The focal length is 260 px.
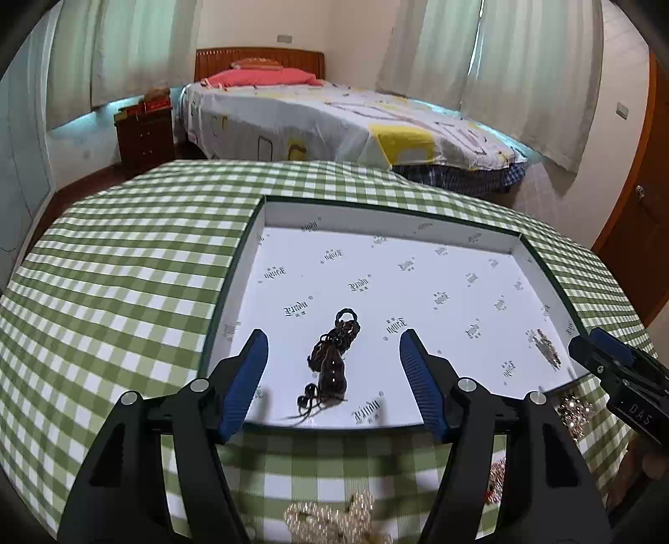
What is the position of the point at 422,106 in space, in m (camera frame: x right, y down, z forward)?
(0.616, -1.150, 1.469)

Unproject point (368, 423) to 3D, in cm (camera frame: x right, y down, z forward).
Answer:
(2.1, 9.3, 13.5)

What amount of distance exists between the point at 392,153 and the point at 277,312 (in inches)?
17.64

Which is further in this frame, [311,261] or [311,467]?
[311,261]

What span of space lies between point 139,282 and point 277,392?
0.535ft

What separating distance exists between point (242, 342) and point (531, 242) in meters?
0.455

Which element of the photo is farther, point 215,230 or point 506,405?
point 215,230

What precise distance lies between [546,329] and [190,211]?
1.430 ft

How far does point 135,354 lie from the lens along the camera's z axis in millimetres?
139

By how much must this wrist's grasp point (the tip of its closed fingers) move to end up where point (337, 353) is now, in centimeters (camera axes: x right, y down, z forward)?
(0.2, 1.8, 2.7)

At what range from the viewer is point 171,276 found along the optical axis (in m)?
0.199

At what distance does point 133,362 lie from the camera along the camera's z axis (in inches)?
5.26

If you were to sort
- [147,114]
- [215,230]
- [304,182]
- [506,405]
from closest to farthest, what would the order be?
[506,405] → [215,230] → [304,182] → [147,114]

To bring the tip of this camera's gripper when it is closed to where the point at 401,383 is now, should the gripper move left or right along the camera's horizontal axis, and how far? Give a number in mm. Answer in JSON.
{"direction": "right", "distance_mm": 45}

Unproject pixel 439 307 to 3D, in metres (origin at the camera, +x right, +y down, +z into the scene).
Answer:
(0.092, 0.033, 0.213)

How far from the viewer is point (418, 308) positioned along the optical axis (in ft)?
0.687

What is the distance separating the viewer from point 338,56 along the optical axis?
1986mm

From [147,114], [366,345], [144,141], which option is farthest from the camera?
[144,141]

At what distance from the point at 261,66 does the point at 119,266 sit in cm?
213.4

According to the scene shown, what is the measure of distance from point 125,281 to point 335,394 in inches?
8.35

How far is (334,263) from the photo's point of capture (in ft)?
0.775

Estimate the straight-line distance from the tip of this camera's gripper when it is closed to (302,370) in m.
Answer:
0.045

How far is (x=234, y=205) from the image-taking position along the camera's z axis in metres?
0.295

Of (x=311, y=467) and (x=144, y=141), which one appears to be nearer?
(x=311, y=467)

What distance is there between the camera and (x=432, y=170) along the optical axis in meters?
0.600

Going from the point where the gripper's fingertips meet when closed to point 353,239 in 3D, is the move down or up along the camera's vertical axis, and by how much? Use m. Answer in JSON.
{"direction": "up", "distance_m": 0.067}

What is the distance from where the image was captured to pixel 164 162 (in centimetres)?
154.9
